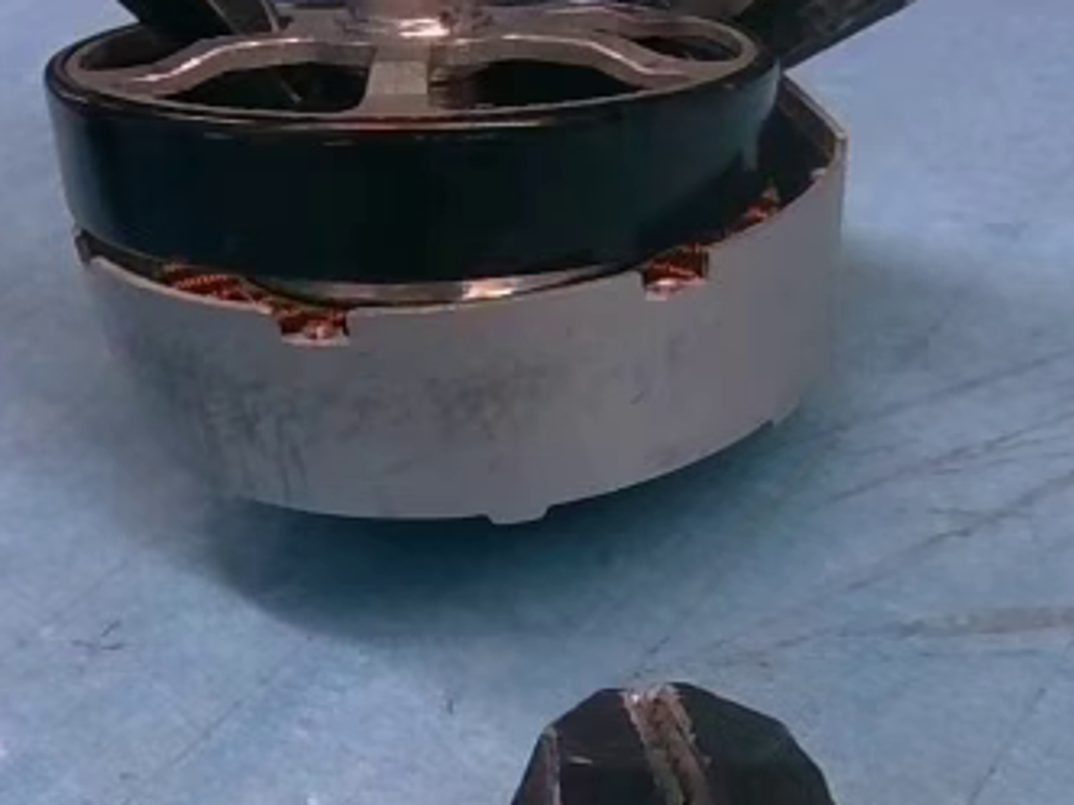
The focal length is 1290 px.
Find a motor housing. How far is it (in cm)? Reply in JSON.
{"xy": [467, 392], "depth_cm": 13.1}
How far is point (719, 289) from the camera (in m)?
0.135
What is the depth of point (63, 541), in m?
0.172
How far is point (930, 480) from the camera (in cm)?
15.4
